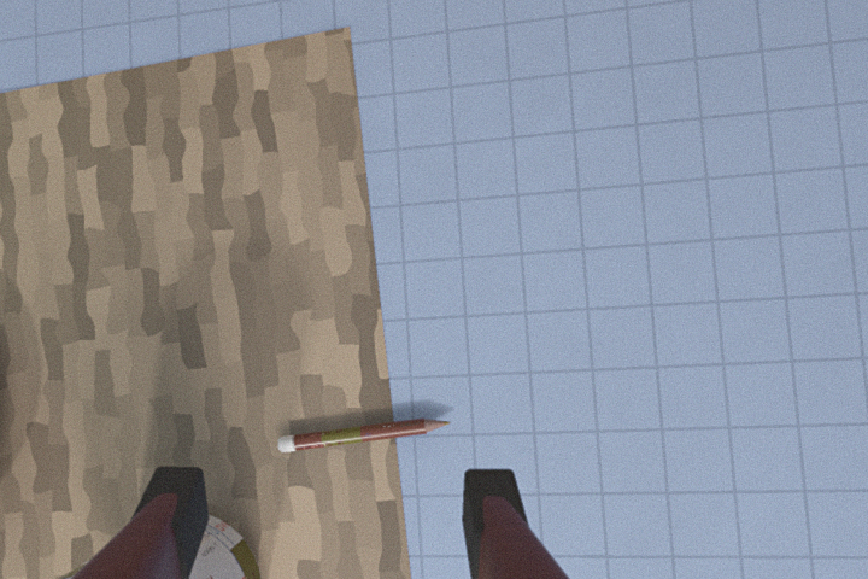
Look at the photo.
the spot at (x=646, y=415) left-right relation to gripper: right
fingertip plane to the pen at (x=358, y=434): 17 cm
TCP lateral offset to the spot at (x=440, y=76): right by 4 cm
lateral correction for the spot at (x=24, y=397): left
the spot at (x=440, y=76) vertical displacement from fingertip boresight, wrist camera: up by 6 cm
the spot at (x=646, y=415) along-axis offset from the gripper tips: 17 cm
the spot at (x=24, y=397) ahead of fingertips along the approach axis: 21 cm
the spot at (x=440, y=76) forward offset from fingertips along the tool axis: 25 cm
